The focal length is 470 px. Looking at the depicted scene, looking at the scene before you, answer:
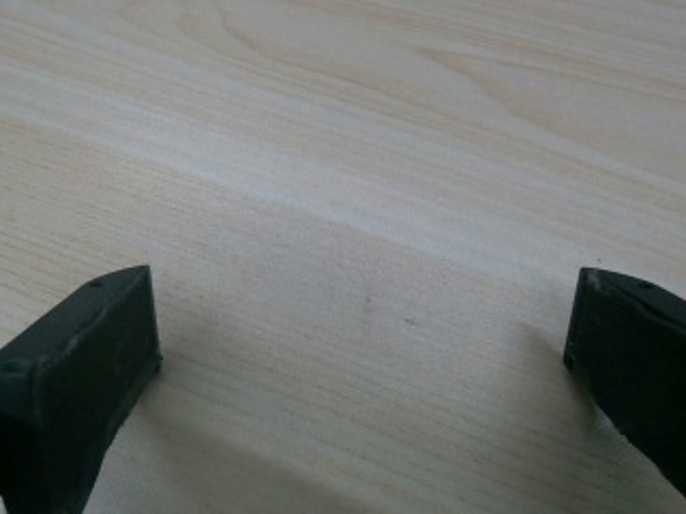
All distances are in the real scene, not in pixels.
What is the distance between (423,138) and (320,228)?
0.041 meters

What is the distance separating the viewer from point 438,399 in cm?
9.9

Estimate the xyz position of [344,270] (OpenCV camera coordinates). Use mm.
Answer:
(0, 3, 111)

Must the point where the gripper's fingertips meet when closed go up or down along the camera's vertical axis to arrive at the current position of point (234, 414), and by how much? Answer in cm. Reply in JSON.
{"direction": "down", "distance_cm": 2.6}

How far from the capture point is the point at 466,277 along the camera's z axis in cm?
11.2

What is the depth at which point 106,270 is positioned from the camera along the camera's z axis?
10.8 centimetres

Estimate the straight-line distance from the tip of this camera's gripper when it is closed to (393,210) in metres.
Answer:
0.022

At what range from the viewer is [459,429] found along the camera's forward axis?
0.315 feet

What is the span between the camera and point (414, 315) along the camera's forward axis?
10.7cm

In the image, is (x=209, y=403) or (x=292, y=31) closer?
(x=209, y=403)

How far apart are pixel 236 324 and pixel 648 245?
0.102 m

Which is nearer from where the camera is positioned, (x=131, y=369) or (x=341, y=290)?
(x=131, y=369)

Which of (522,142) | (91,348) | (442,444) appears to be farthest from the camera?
(522,142)

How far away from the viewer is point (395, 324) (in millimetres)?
106

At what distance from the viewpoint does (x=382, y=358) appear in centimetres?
10.2

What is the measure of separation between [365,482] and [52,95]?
0.136 m

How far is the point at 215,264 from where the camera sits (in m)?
0.111

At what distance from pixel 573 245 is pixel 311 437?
0.256 feet

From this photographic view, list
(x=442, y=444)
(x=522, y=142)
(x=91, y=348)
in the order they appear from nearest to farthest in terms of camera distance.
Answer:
(x=91, y=348), (x=442, y=444), (x=522, y=142)

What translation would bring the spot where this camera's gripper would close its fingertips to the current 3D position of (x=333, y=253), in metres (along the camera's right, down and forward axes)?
(-0.006, -0.007, 0.001)

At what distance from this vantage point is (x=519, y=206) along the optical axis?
0.122 metres

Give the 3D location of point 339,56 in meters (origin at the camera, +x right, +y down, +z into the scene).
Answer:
(-0.001, -0.063, 0.146)

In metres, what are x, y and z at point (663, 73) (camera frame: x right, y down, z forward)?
(0.099, -0.057, 0.148)

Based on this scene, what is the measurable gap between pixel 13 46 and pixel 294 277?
123 millimetres

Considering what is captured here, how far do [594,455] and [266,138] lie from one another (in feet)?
0.354

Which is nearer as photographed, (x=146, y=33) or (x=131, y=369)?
(x=131, y=369)

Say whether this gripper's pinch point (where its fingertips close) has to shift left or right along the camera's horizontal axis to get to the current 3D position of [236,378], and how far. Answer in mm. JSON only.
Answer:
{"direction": "left", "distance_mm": 26}
